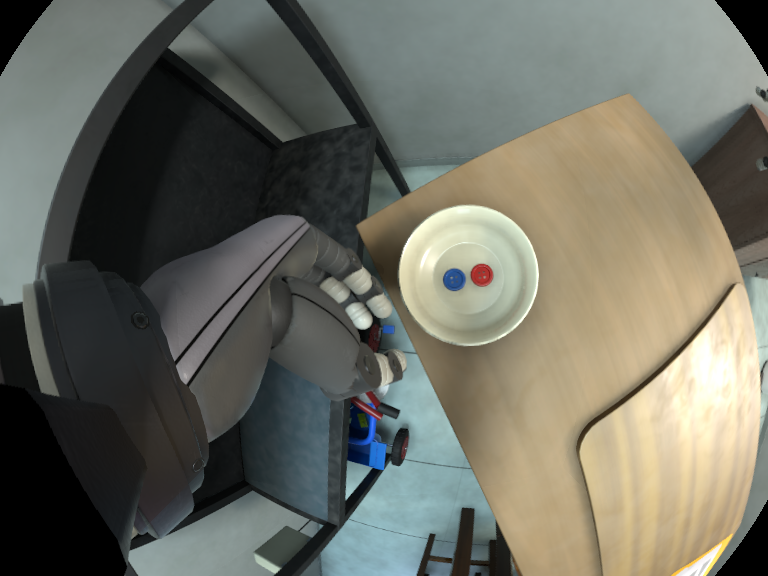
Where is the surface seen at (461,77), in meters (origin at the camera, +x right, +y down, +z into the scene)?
(0.268, -0.728, 0.683)

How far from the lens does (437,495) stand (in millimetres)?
1050

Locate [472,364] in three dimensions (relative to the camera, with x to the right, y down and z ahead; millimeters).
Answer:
(82, 71, 230)

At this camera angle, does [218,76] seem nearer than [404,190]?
Yes

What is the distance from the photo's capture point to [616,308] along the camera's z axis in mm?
188

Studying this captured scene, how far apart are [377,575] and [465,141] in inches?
105.55

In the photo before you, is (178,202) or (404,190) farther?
(404,190)

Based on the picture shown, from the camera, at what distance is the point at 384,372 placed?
11.9 centimetres

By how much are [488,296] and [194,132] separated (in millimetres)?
851

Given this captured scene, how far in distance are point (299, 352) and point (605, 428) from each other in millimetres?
279

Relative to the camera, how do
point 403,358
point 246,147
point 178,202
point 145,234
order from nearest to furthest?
point 403,358, point 145,234, point 178,202, point 246,147

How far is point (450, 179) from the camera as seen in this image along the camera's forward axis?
0.850 feet

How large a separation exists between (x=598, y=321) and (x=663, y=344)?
3.85 inches

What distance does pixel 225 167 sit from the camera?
67.8 centimetres

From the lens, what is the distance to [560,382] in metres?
0.199

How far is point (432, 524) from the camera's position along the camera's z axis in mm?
1022

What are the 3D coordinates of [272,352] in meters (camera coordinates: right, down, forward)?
(-0.034, 0.020, 0.075)

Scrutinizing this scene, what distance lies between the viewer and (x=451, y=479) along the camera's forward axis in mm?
1046

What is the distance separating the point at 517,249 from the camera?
0.688 ft

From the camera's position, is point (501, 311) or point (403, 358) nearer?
point (403, 358)

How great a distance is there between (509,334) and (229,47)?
110.6 centimetres

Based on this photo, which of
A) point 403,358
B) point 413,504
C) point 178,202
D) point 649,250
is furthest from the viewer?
point 413,504

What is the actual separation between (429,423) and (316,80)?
1532 mm
